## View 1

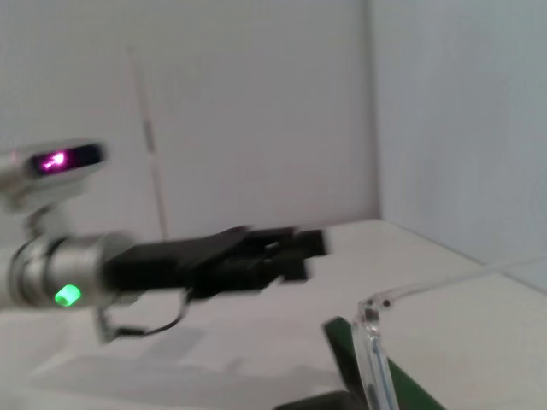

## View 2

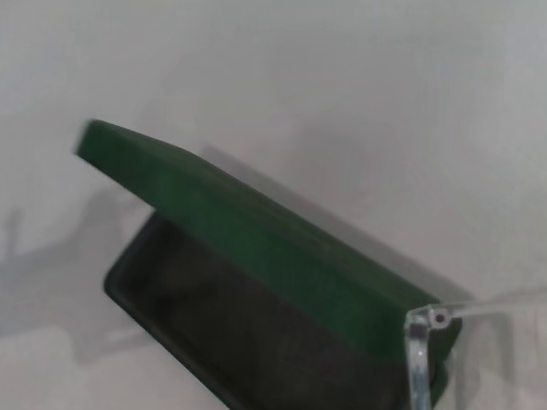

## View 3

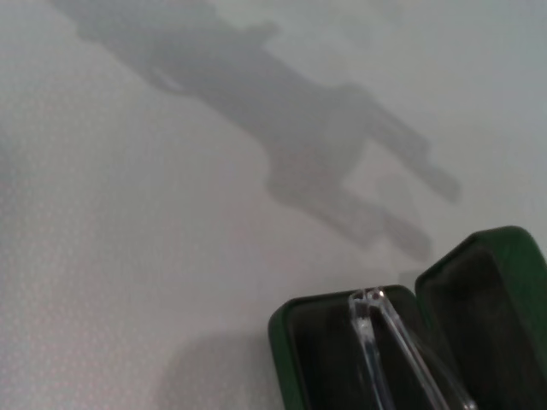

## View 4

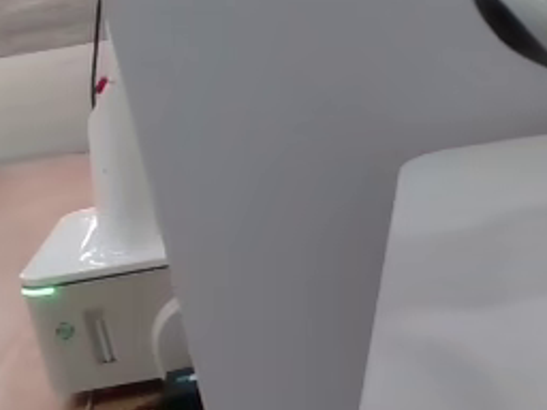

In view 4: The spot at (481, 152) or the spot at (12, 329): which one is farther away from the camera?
spot at (12, 329)
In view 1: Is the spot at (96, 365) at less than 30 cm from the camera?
no
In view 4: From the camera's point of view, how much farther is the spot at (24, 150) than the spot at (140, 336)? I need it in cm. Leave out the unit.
182.2
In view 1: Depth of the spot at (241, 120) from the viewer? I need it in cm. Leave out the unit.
82.4
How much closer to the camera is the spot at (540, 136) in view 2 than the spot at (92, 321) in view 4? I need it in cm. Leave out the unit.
206.2
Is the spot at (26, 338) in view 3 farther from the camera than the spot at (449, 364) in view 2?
no
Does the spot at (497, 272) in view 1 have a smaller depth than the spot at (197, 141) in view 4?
yes
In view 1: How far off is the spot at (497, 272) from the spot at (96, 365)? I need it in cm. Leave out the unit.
49.1
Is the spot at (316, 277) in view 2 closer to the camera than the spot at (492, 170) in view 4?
yes
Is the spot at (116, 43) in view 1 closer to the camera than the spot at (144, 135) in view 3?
no
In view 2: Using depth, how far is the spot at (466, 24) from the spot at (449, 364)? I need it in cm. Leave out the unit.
14.8
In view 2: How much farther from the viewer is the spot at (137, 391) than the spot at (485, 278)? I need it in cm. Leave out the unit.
5.9
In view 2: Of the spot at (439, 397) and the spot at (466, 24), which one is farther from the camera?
spot at (466, 24)
